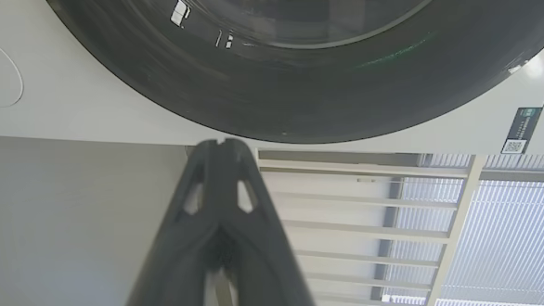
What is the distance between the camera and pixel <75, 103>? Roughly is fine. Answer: 500 millimeters
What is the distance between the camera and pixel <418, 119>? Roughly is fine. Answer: 426 millimeters
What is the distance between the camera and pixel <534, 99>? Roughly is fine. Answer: 464 millimeters
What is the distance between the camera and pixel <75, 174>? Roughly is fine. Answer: 872 millimeters
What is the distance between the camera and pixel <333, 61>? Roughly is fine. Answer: 413 millimeters
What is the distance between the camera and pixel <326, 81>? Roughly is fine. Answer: 422 millimeters
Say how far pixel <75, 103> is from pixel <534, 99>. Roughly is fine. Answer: 481 millimeters
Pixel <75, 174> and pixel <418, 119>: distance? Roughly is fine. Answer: 682 millimeters
